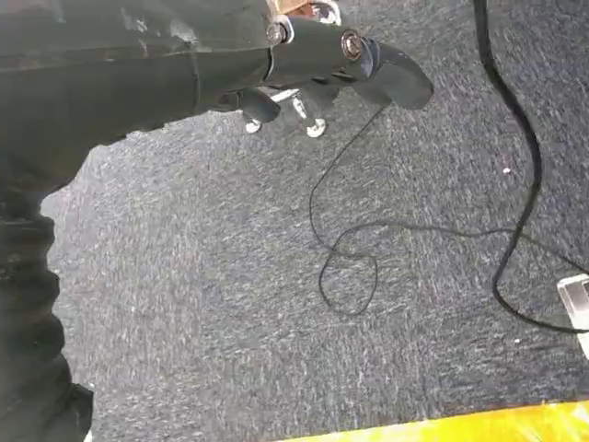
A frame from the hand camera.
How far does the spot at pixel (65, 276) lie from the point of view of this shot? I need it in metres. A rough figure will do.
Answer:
1.28
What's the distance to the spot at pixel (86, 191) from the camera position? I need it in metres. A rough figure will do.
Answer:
1.39
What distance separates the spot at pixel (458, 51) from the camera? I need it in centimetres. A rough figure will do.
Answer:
74
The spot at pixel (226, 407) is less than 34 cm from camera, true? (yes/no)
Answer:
no
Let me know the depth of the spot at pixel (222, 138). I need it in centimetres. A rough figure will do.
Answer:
106
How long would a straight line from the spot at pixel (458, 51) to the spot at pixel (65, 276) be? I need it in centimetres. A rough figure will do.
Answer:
126
